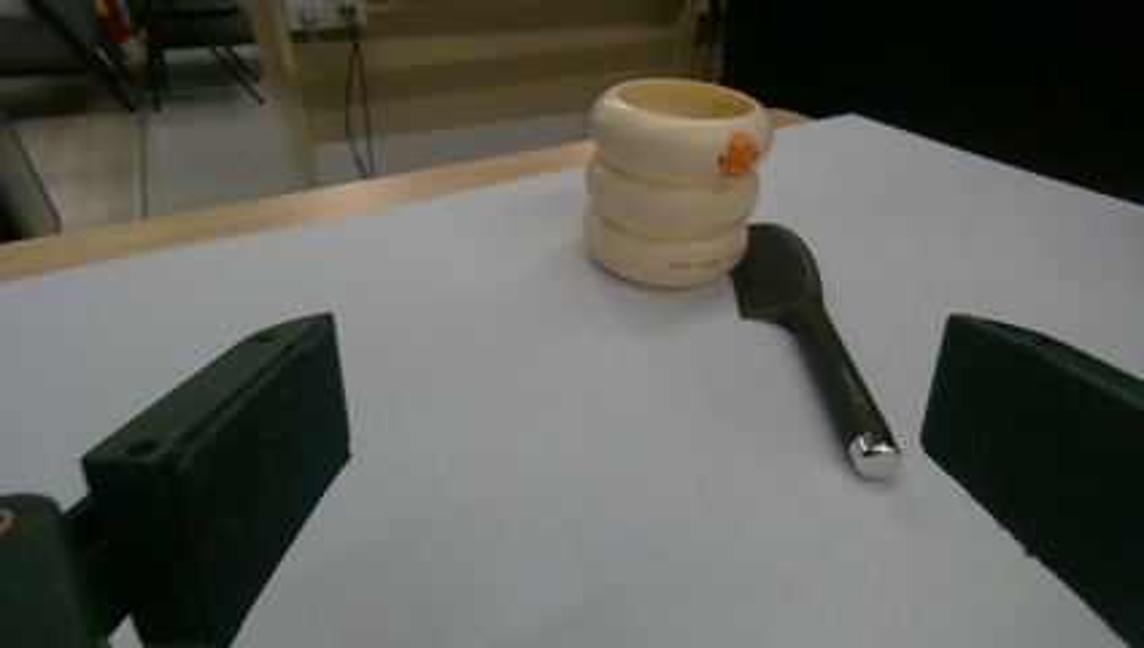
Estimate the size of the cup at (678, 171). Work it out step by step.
True size ≈ 12.8 cm
Edge pixels: (671, 287), (684, 80)
Size in the image = √((684 - 671)² + (287 - 80)²) = 207 px
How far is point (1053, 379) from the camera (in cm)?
7.3
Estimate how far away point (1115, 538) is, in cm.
6.6
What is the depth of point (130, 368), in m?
0.268
